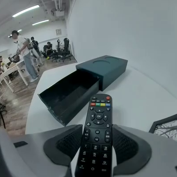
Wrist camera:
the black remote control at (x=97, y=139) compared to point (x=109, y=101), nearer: the black remote control at (x=97, y=139)
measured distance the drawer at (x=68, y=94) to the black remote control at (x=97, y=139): 20.1 centimeters
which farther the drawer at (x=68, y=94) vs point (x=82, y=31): point (x=82, y=31)
